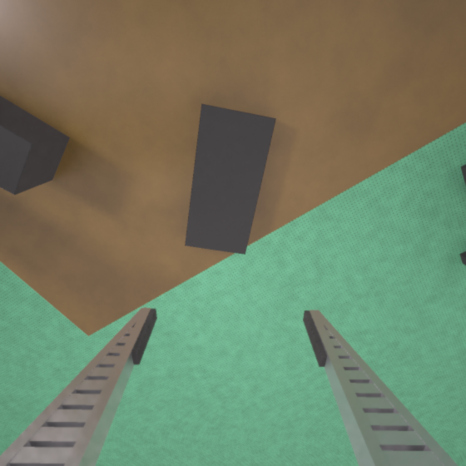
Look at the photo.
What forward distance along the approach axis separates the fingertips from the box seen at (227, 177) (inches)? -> 8.9 in.
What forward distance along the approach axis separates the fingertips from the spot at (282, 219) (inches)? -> 9.9 in.
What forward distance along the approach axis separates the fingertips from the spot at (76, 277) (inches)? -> 9.7 in.
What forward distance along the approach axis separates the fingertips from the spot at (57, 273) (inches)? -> 9.7 in.
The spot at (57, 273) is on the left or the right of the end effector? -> Left.
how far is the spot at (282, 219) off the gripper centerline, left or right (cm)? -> 6.9 cm right.
